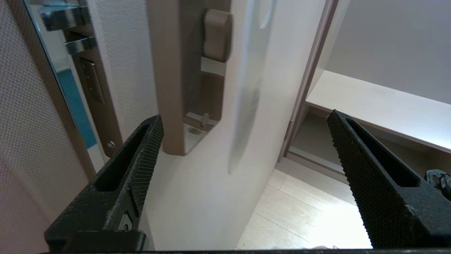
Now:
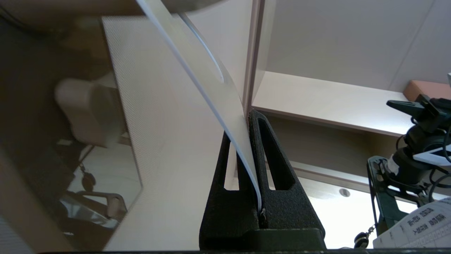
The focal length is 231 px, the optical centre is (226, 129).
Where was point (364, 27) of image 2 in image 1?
out of view
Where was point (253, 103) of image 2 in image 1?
[307, 99]
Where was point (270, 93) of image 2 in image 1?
[327, 92]
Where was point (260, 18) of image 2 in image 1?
[331, 13]
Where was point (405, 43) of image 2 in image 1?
out of view
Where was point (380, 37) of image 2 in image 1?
out of view
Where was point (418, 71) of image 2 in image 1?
out of view
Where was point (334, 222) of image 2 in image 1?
hidden
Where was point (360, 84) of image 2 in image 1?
[432, 97]
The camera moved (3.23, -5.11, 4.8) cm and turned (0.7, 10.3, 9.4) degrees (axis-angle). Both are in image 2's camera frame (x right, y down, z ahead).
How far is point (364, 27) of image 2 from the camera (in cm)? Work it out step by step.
Match in image 1: out of view, so can't triangulate
Depth by eye ≈ 126.0 cm
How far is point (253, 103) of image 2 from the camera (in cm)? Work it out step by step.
Match in image 1: (307, 99)
Lens distortion: small
Without the rotation = (307, 99) rotated by (-0.7, -10.3, -9.4) degrees = (257, 94)
Parallax in y = 94 - 103 = -9 px, too small to triangulate
Depth by eye ≈ 115.6 cm
